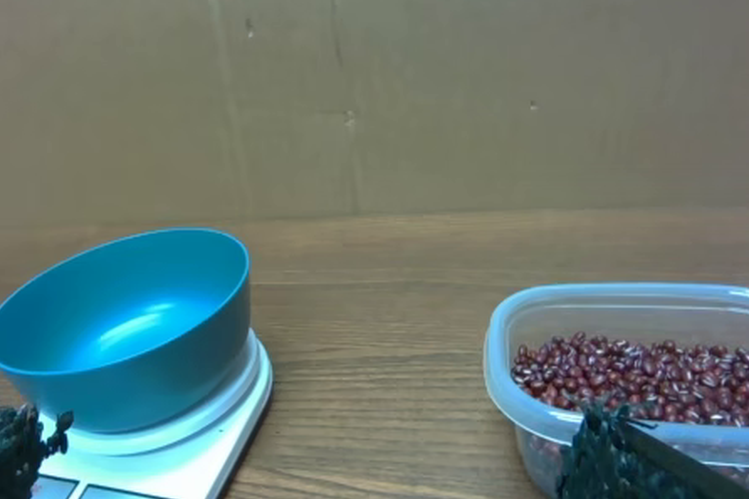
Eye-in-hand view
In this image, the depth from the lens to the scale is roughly 12.0 inches.
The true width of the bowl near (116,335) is 5.4 inches.
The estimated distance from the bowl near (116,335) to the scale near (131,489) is 5.3 inches.
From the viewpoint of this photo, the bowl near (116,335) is 16.2 inches away.
